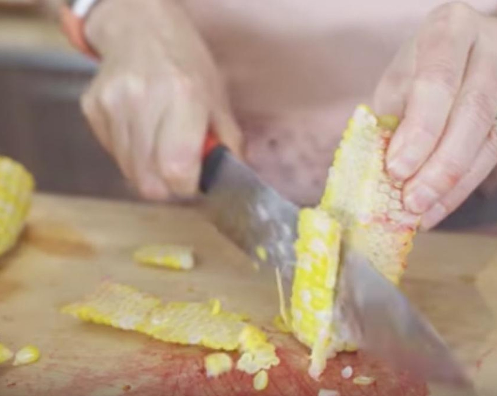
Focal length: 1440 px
Question: Would you mind estimating how wide the corn kernel strip @ (176, 322) is?
Answer: approximately 0.9 inches

Question: What would a ruler say the corn kernel strip @ (176, 322) is, lengthwise?
Answer: approximately 4.6 inches

Question: length the corn cob piece @ (355, 225) please
Answer: approximately 5.4 inches

Question: Please report the distance between the lens and the corn kernel strip @ (176, 322).
Answer: approximately 30.6 inches

Question: I'd like to know the distance between the corn cob piece @ (355, 225) and the corn kernel strip @ (176, 322).
Answer: approximately 4.4 inches

